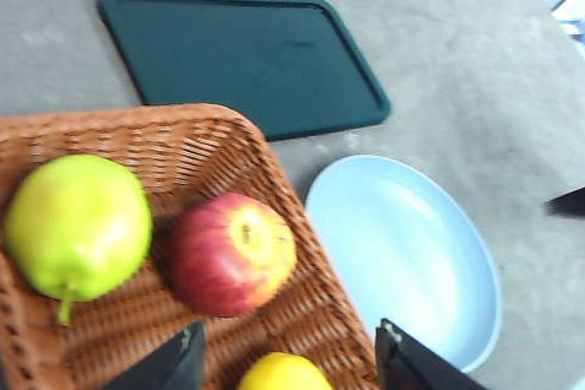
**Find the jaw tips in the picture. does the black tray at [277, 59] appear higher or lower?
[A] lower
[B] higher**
B

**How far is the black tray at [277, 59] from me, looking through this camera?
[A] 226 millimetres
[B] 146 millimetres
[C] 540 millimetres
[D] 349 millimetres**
C

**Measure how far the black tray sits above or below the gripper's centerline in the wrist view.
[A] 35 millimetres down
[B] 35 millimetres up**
B

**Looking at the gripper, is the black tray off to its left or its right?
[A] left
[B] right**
A

